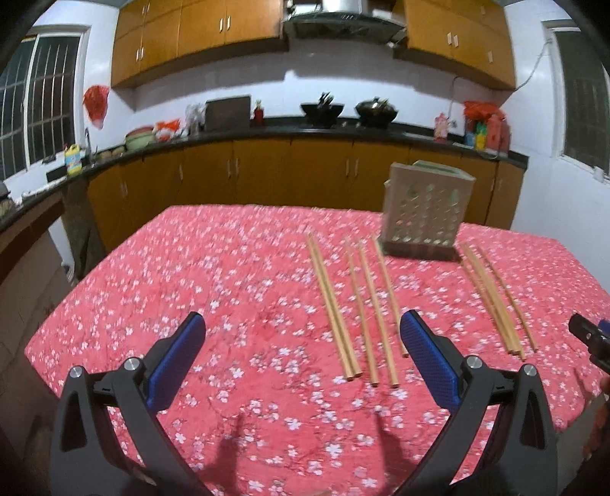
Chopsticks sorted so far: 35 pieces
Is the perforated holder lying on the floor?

No, it's on the table.

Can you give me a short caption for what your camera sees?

Gripper fingers reach over a kitchen table with chopsticks and a perforated holder.

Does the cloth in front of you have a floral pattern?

Yes, it does.

distance from the table at [191, 267] to the spot at pixel [291, 304]?

Estimated: 0.168 m.

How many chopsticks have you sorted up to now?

I have sorted 35 pieces so far.

depth check: the spot at pixel [291, 304] vs the beige perforated utensil holder at [423, 210], which is farther

The beige perforated utensil holder at [423, 210] is the more distant one.

